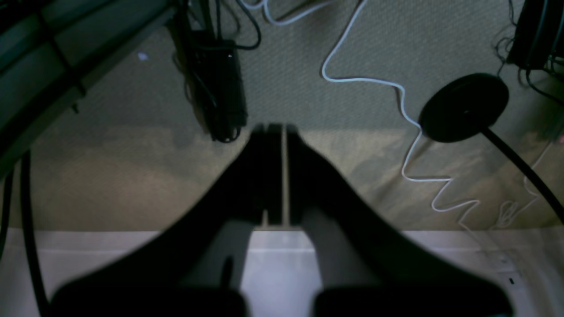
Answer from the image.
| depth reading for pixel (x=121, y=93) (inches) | 20 |
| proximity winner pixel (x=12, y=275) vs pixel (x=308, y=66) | pixel (x=308, y=66) |
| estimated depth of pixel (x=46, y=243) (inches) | 38 |
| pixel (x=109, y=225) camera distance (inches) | 33 |
